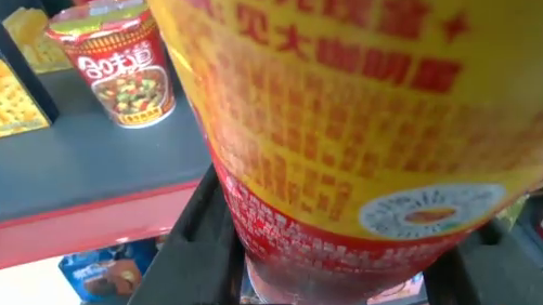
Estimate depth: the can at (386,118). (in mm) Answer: 38 mm.
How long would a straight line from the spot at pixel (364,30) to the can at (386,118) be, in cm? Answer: 1.1 cm.
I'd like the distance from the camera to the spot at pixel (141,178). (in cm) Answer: 31.7 cm.
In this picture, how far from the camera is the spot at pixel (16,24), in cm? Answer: 43.4 cm.
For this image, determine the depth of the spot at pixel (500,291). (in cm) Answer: 6.8 cm.
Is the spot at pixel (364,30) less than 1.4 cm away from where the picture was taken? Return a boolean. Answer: False
